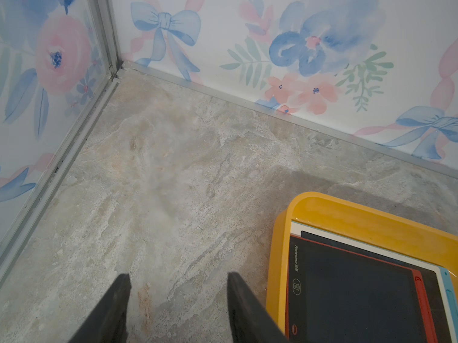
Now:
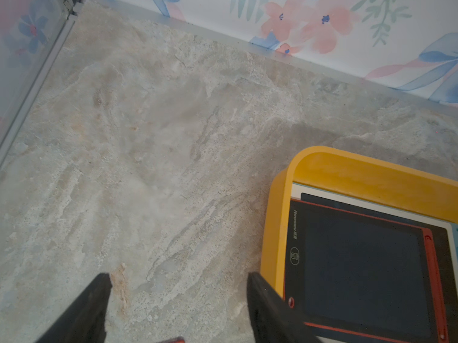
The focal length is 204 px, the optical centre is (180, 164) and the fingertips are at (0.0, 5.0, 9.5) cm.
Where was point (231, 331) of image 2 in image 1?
out of view
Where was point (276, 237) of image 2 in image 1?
[279, 268]
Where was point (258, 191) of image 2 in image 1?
[263, 227]
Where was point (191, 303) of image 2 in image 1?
[205, 324]
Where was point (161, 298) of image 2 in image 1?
[179, 317]
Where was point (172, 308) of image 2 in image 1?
[188, 327]
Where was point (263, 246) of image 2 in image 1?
[269, 276]
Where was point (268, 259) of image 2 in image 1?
[273, 286]
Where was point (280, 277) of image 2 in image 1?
[283, 305]
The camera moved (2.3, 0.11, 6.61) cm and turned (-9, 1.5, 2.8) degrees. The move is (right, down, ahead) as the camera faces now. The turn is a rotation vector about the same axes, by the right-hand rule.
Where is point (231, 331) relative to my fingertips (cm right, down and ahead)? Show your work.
In image 1: out of view, so can't triangulate
Depth by eye ≈ 25.0 cm
Right of the camera ≈ 6.3 cm
Down from the camera ≈ 19.2 cm
Offset = (right, down, depth) - fingertips = (6.3, 19.2, 25.0) - (0.0, 5.0, 9.5) = (6.3, 14.2, 15.5) cm
Between the fingers? no
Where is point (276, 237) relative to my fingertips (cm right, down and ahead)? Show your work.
In image 1: (279, 268)
Lens distortion: small, but non-square pixels can throw off triangulation
Depth by eye ≈ 22.9 cm
Right of the camera ≈ 10.9 cm
Down from the camera ≈ 7.7 cm
Offset = (right, down, depth) - fingertips = (10.9, 7.7, 22.9) - (0.0, 5.0, 9.5) = (10.9, 2.7, 13.4) cm
Between the fingers? no
